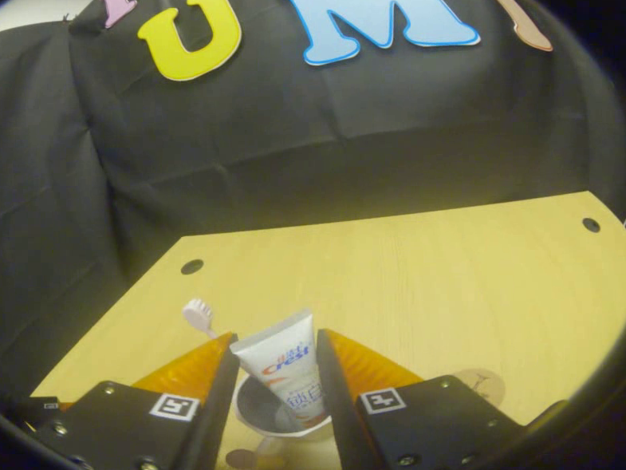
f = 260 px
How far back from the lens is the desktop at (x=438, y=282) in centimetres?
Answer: 32.0 centimeters
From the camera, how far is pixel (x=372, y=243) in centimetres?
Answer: 42.7 centimeters
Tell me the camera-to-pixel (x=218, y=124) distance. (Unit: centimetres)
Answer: 47.5 centimeters
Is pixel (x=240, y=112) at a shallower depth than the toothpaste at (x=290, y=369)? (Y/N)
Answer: N
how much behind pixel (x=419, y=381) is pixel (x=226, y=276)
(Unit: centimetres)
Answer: 34.3 centimeters
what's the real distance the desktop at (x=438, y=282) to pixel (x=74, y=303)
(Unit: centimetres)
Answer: 102.4 centimeters
